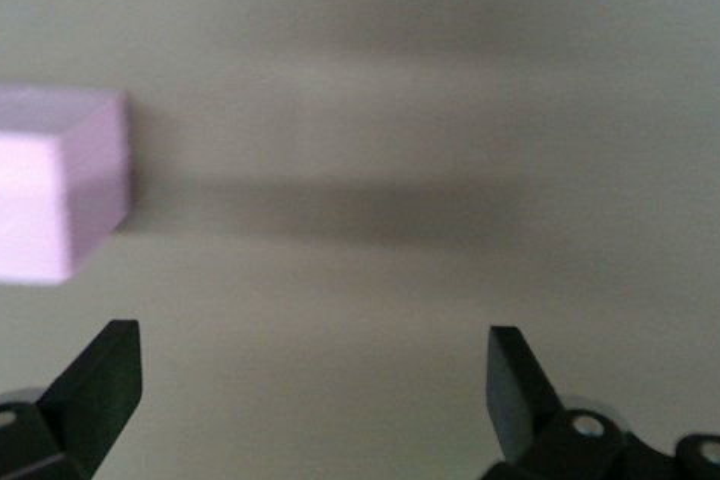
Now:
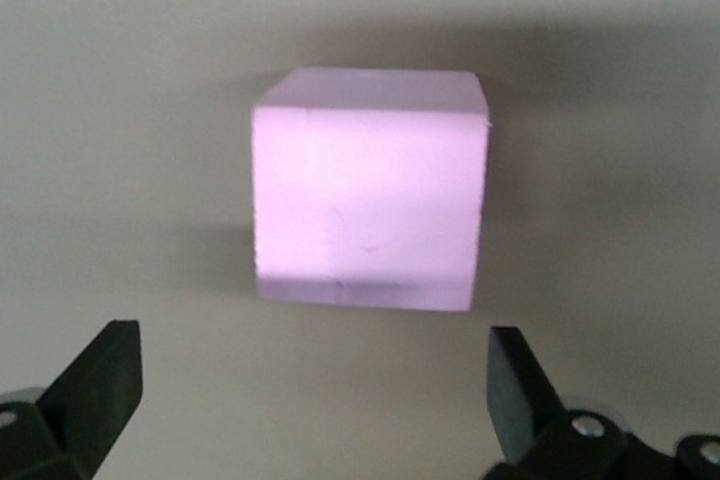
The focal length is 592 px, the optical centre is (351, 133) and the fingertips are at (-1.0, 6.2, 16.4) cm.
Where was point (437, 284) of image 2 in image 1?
[37, 259]
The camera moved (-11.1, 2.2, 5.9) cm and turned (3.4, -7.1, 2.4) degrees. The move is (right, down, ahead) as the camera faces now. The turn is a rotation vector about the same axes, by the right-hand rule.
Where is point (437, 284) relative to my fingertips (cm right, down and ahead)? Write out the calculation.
In image 1: (37, 259)
Lens distortion: small
Corrected for the turn = (37, 259) rotated by (-3.4, 7.1, -2.4) degrees = (128, 299)
Shift in x = 128 − 437 = -309 px
Pixels from centre = 128 − 351 = -223 px
Depth = (focal length × move right − pixels from centre × move ahead) / shift = (592 × (-11.1) − (-223) × 5.9) / (-309) = (-6571.2 − (-1315.7)) / (-309) = -5255.5 / (-309) = 17.0 cm
Right of the camera = (x − centre x) × depth / focal length = (437 − 351) × 17.0 / 592 = 2.5 cm
Down from the camera = (y − centre y) × depth / focal length = (284 − 133) × 17.0 / 592 = 4.3 cm
From the fingertips = (right, down, depth) − fingertips = (2.5, 4.3, 17.0) − (-1.0, 6.2, 16.4) = (3.5, -1.9, 0.6) cm
Between the fingers? maybe
